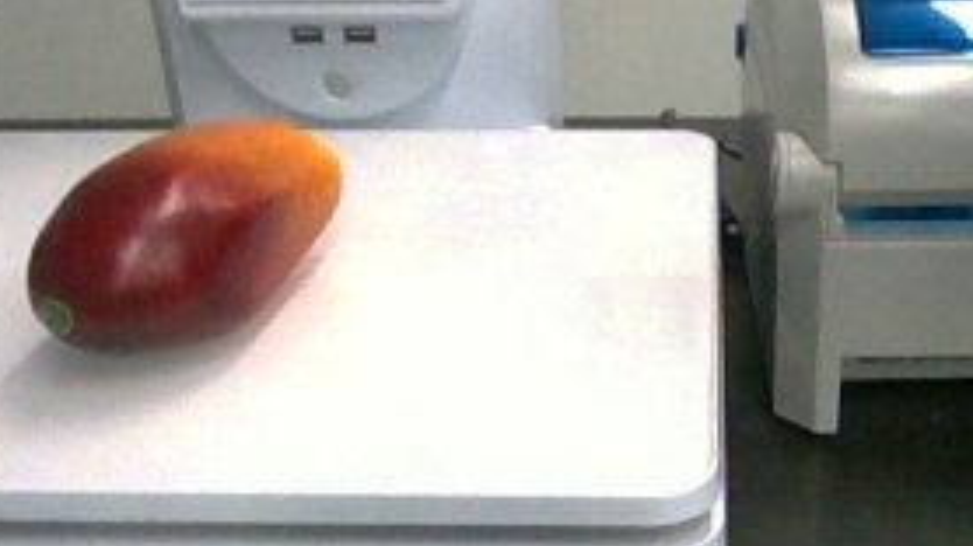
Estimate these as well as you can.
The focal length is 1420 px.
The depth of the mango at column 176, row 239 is 0.400 m.
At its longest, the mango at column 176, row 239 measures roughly 0.094 m.
